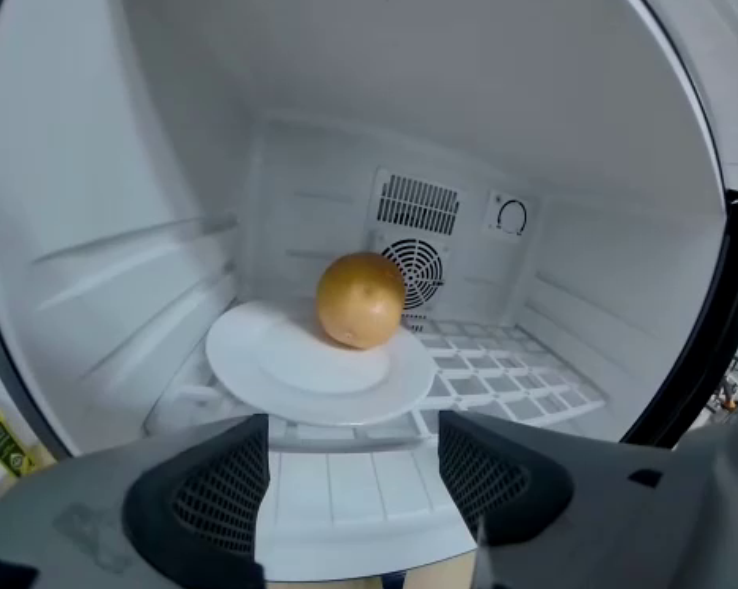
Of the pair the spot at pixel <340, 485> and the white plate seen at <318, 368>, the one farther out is the spot at pixel <340, 485>.
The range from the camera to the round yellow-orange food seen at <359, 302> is 0.155 metres.
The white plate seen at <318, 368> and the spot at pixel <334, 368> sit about 0.010 metres from each other.
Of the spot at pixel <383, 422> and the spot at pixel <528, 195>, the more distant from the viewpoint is the spot at pixel <528, 195>.
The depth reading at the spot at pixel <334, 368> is 0.150 metres.
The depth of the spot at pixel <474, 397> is 0.152 metres.
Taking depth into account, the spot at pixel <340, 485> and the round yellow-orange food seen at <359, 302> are 0.241 metres apart.
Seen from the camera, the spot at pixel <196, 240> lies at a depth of 0.117 metres.
